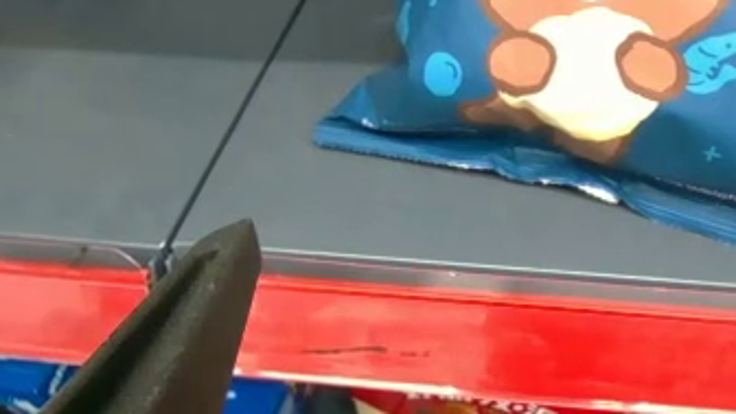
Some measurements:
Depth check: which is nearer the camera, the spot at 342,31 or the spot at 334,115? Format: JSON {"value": "spot at 334,115"}
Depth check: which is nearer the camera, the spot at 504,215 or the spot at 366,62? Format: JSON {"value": "spot at 504,215"}
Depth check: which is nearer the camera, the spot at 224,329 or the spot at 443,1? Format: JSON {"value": "spot at 224,329"}
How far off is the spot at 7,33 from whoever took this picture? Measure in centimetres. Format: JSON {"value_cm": 41.0}
